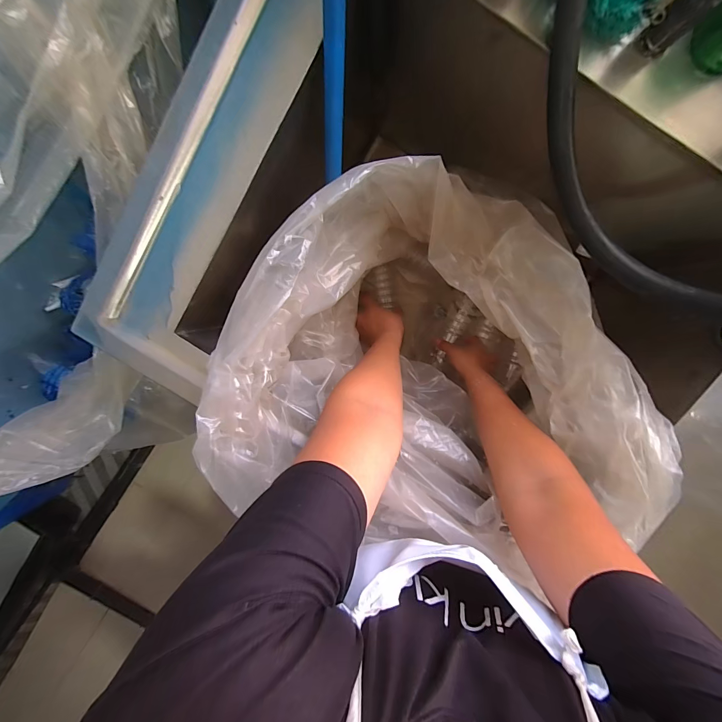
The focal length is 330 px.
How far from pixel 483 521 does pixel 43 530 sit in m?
1.726

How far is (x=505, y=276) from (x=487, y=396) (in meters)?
0.172

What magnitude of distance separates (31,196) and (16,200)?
0.048ft

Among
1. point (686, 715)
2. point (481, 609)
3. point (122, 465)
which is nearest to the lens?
point (686, 715)

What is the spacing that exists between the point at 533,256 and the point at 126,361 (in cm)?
53.6

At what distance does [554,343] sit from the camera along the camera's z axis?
16.67 inches

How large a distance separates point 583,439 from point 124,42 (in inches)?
25.51

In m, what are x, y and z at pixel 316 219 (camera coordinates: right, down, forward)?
(-0.043, -0.138, 0.321)

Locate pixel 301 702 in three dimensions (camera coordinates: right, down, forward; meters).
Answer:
(-0.026, 0.149, 0.143)

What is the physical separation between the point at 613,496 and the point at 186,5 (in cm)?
81.1

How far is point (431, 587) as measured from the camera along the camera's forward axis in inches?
10.24

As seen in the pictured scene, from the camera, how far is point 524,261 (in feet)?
1.487

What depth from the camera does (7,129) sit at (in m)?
0.305

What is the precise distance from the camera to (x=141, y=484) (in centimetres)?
145.0

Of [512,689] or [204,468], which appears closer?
[512,689]

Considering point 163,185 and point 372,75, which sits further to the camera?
point 372,75

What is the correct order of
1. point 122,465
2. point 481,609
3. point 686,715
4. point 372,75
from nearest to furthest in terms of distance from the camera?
1. point 686,715
2. point 481,609
3. point 372,75
4. point 122,465

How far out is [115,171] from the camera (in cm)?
37.2

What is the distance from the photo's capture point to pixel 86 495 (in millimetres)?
1371

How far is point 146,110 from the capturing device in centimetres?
37.9

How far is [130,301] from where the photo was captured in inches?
14.26

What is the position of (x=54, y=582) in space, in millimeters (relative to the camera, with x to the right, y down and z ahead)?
(-1393, 1008, 1496)

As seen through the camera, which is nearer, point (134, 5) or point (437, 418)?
point (134, 5)
